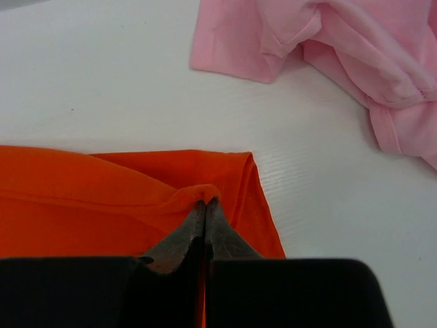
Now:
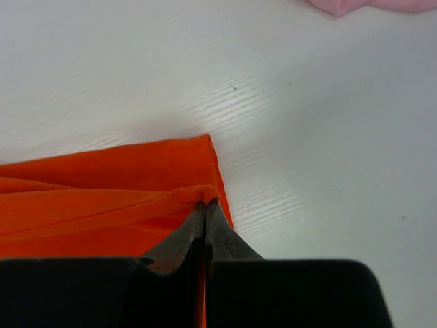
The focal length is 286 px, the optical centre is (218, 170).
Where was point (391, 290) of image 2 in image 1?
out of view
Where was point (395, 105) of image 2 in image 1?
out of view
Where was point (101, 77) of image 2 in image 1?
hidden
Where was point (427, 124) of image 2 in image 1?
out of view
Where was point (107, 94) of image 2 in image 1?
hidden
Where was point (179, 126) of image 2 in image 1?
hidden
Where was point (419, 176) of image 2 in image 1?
out of view
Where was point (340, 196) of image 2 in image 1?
out of view
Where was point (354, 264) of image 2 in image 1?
on the gripper
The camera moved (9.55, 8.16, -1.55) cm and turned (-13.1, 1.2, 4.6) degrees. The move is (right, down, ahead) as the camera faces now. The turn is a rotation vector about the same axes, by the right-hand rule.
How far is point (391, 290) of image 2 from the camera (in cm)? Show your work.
Same point in image 1: out of view, so can't triangulate
Depth ~ 28.9 cm
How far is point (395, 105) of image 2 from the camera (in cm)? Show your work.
Same point in image 1: out of view, so can't triangulate
Depth ~ 26.3 cm
